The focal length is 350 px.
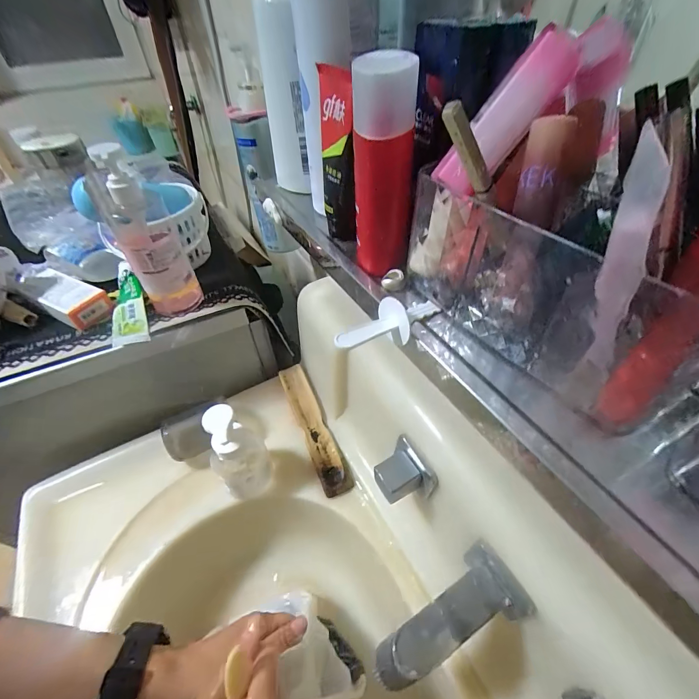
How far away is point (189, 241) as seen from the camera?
1.691 ft

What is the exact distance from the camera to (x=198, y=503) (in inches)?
18.62

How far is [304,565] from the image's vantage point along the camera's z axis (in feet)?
1.78

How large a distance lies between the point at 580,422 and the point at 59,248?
669 millimetres

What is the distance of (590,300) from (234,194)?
3.735 feet

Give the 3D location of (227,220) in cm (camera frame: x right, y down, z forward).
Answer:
(-27.5, -29.0, 78.5)

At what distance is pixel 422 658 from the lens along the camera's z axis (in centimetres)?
27.1

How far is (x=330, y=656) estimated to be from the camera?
1.386ft

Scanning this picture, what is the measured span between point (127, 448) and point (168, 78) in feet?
2.62

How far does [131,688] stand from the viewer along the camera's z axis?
0.834ft

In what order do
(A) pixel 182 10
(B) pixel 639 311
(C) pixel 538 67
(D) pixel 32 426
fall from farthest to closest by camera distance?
(A) pixel 182 10, (D) pixel 32 426, (C) pixel 538 67, (B) pixel 639 311

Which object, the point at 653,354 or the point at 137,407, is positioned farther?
the point at 137,407

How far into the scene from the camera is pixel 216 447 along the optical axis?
1.335ft

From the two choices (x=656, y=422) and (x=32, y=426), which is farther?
(x=32, y=426)

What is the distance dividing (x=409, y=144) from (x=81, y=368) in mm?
468

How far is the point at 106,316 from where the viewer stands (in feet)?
1.58

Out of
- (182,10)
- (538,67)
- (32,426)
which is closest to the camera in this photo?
(538,67)

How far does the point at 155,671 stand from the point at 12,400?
0.36 m

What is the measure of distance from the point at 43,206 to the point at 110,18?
0.93m

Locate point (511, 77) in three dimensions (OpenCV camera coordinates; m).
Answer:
(0.073, -0.123, 0.157)

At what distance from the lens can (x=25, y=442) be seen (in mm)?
480

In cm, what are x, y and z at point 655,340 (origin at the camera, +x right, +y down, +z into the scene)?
(12.0, -0.3, 13.7)

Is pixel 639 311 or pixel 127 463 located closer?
pixel 639 311
